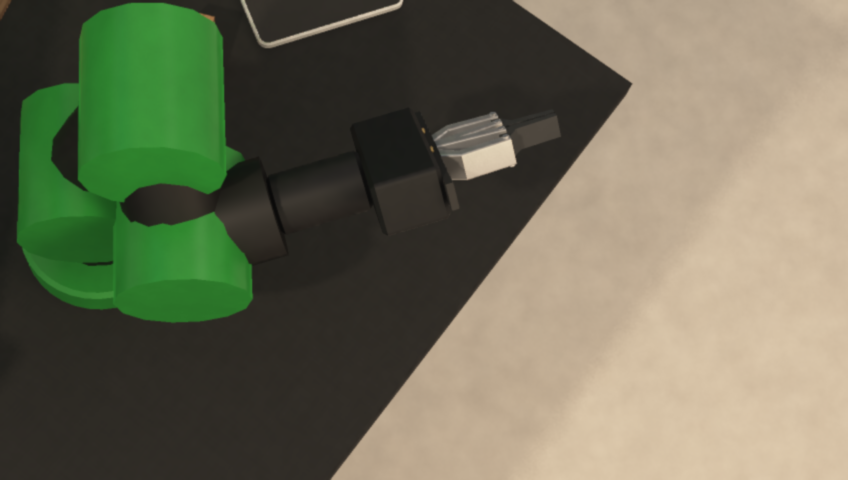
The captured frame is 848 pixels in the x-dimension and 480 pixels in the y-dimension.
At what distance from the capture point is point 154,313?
40.14 inches

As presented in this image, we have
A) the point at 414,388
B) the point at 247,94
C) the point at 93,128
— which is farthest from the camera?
the point at 414,388

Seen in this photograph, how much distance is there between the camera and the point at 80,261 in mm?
1077

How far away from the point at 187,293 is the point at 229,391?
0.607 ft

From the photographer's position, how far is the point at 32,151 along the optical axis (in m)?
1.020

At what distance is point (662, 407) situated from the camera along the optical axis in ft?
7.088

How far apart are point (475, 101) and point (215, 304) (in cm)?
37.1

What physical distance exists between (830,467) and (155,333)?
1.349 metres

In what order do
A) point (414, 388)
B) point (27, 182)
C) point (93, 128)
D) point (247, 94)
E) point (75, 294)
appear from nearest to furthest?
point (93, 128) → point (27, 182) → point (75, 294) → point (247, 94) → point (414, 388)

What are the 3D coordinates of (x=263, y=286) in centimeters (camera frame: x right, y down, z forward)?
(-13.7, 4.0, 118.2)

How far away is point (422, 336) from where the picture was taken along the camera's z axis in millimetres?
1183

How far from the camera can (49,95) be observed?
1028 mm

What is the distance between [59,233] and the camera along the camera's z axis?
1.019 m

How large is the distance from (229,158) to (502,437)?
119.1cm

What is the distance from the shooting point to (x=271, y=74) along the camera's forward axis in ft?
4.117

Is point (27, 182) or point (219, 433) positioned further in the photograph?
point (219, 433)

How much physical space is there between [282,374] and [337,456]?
8.3 cm

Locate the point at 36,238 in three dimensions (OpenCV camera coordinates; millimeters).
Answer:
(-287, -1, 1025)

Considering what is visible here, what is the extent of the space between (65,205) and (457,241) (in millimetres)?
366

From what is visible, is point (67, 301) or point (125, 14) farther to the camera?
point (67, 301)

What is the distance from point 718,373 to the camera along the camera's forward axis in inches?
86.29

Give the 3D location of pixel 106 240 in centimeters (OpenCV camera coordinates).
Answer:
(-23.9, 0.0, 104.0)
